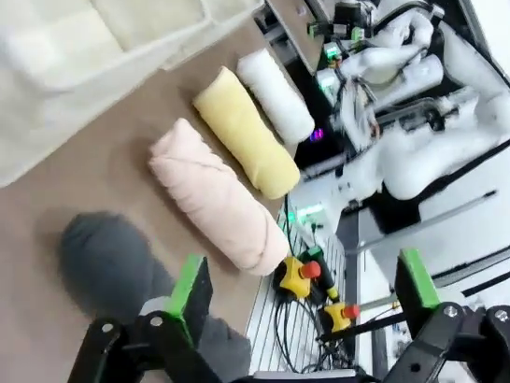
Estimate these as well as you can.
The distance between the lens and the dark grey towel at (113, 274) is 21.2 cm.
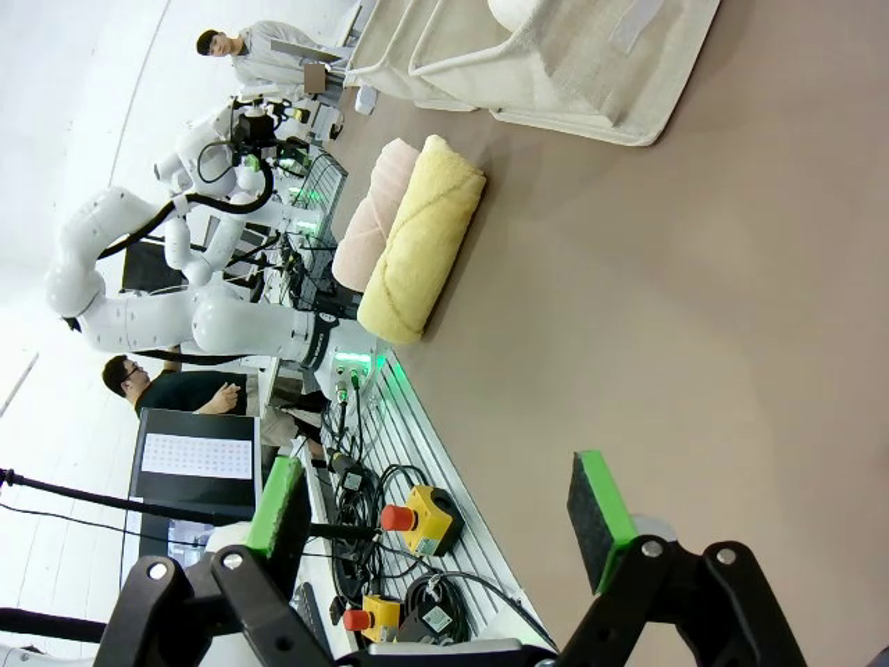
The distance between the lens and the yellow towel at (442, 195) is 50.1 cm.
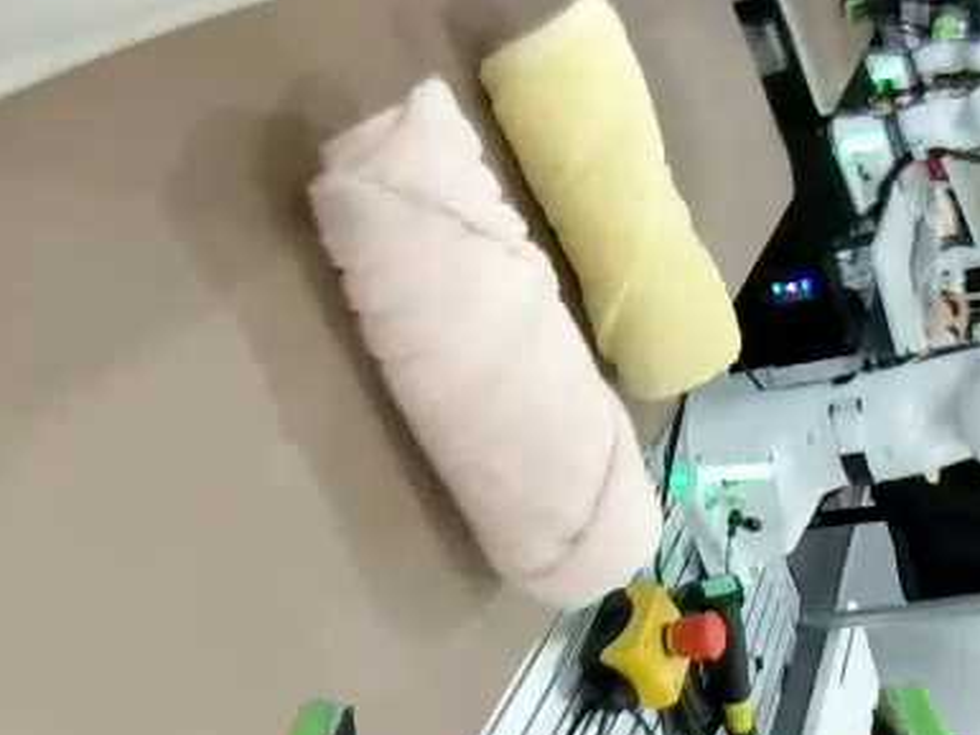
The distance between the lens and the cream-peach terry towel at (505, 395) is 34.1 cm.
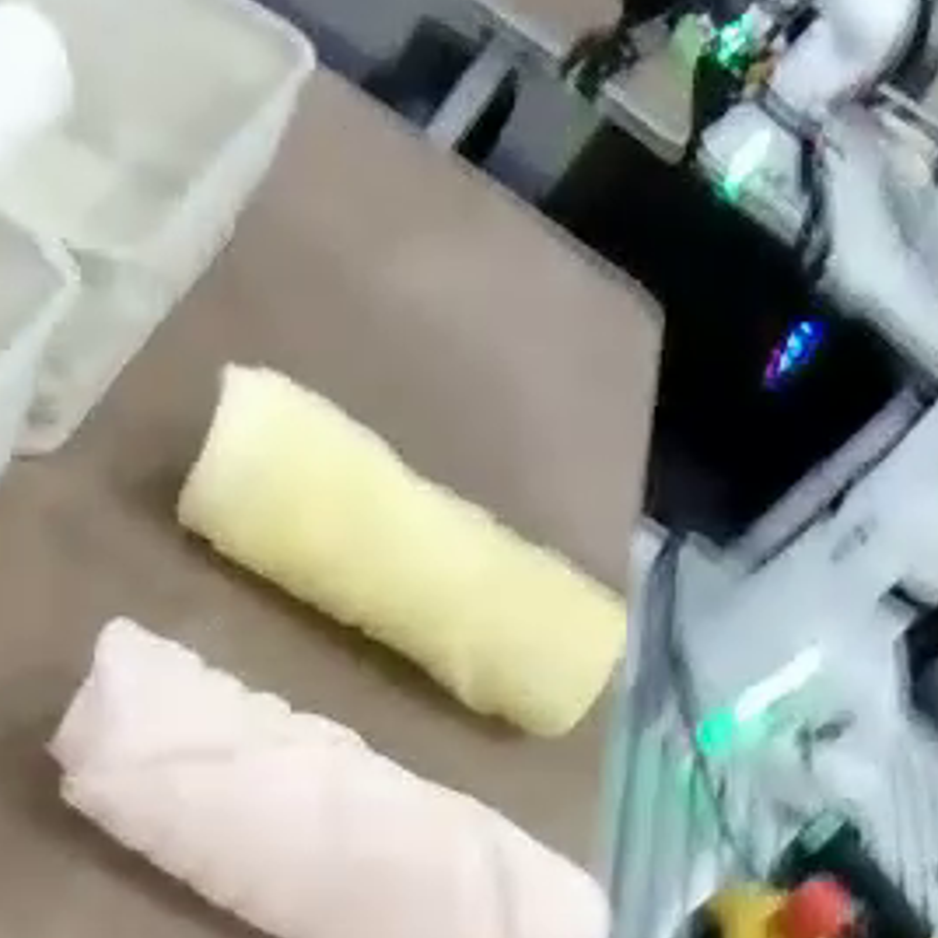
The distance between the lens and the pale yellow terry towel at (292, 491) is 53.0 cm.
